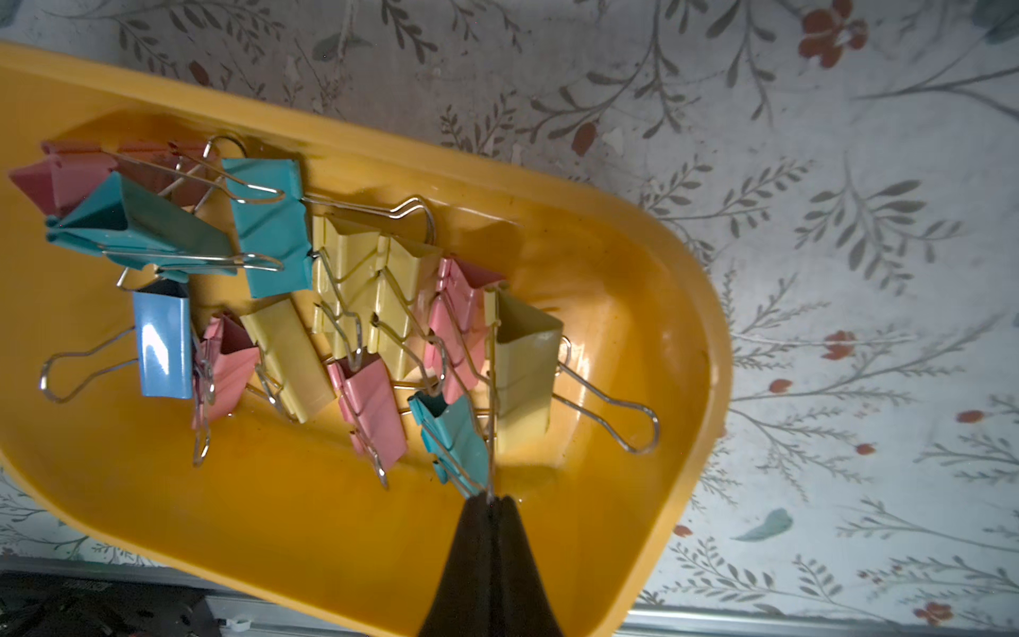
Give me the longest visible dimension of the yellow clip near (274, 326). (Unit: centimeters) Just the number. 5.0
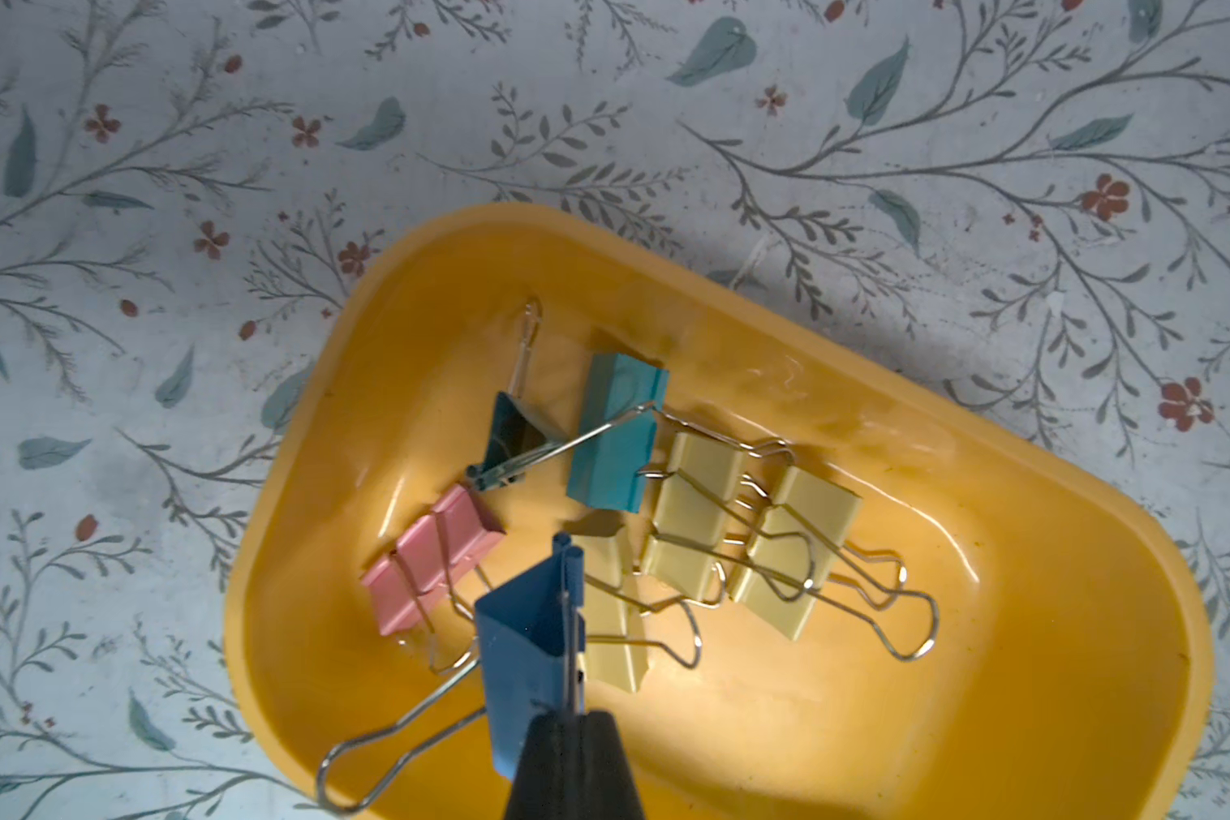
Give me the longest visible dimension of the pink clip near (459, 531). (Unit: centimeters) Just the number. 5.3
